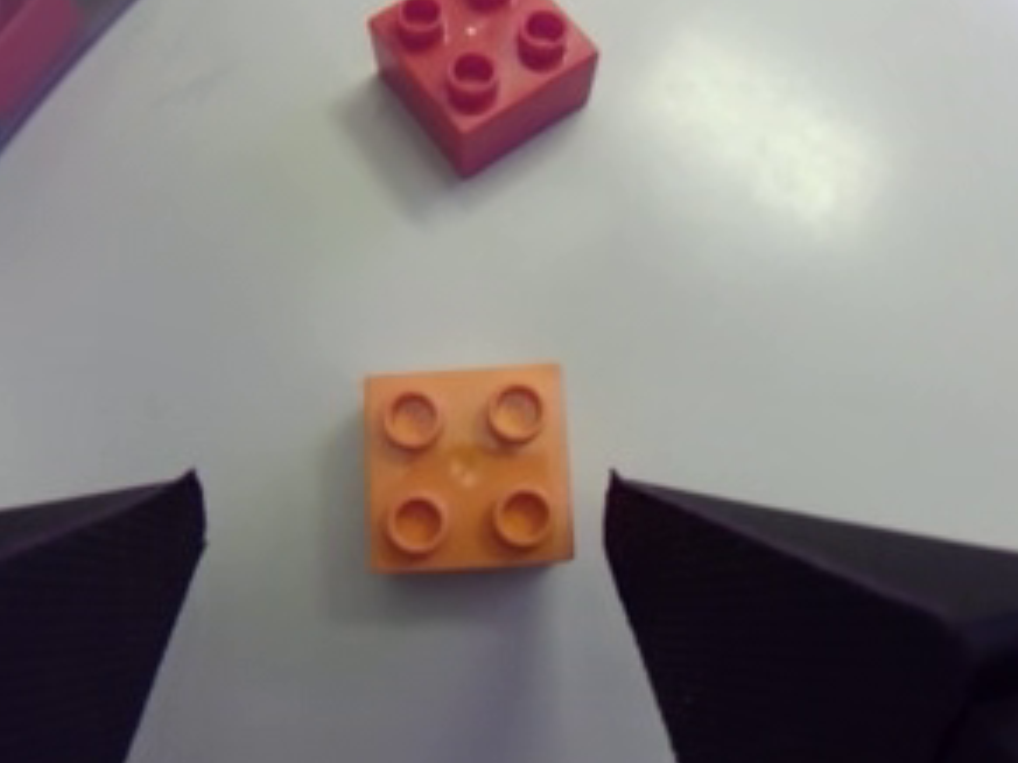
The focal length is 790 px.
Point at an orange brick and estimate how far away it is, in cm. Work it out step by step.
Pixel: (467, 463)
Edges: (461, 371), (473, 570)
Apparent size = √((473 − 461)² + (570 − 371)²) = 199 px
Actual size ≈ 3.1 cm
Distance from the camera = focal length × actual size / apparent size = 790 × 3.1 / 199 = 12.3 cm
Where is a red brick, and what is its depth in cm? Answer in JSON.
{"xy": [488, 57], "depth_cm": 13.5}
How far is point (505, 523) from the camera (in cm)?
11.6
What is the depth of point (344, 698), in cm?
12.8
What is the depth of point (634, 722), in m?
0.122
